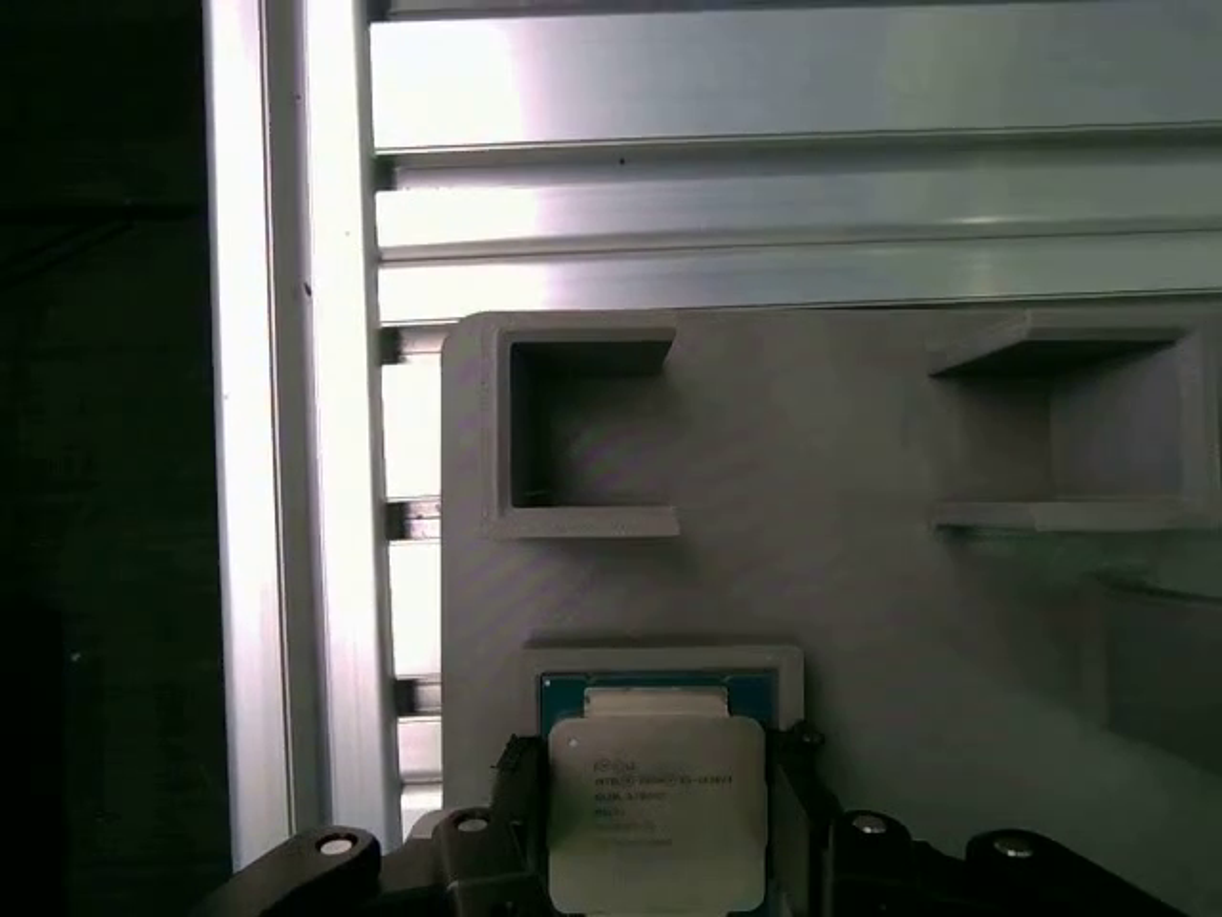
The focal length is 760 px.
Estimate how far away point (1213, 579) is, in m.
0.169
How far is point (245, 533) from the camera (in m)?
0.170
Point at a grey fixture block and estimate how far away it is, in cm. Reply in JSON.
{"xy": [1110, 392], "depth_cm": 14.7}
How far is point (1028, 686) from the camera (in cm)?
16.6
